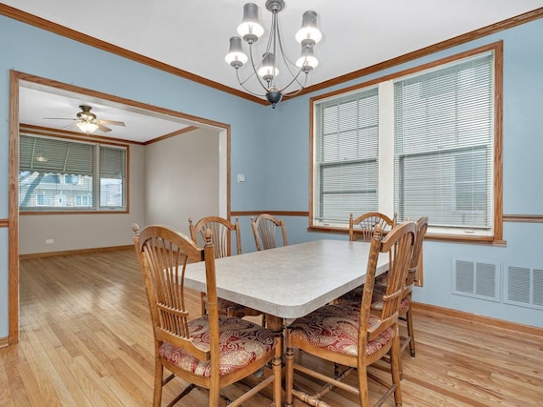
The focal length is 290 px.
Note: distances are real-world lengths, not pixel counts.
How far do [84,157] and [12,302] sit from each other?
4.89 m

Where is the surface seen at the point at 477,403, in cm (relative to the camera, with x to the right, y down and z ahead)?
(112, 109, 162)

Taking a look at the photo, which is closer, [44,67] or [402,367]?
[402,367]

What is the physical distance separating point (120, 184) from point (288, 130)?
4754 millimetres

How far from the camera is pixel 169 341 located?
1.23 meters

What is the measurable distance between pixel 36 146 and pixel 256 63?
17.0 feet

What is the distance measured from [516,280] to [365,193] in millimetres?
1545

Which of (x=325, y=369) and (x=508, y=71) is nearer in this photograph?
(x=325, y=369)

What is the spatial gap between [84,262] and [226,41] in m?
4.76

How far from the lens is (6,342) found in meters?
2.21

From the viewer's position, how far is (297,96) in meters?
4.05

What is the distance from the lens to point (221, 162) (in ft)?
13.1

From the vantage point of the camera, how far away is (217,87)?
3750 millimetres

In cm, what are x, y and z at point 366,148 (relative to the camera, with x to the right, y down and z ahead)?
(111, -65, 344)

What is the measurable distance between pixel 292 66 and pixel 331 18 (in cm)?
88

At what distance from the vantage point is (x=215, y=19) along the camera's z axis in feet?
7.98

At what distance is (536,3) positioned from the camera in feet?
7.61

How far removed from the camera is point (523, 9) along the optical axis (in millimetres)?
2388

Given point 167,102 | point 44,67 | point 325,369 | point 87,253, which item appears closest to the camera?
point 325,369

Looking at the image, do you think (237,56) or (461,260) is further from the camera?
(461,260)

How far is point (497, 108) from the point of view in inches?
102

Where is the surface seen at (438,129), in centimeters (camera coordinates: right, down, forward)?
(165, -74, 294)

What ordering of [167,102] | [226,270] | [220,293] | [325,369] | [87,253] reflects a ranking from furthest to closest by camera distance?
[87,253], [167,102], [325,369], [226,270], [220,293]
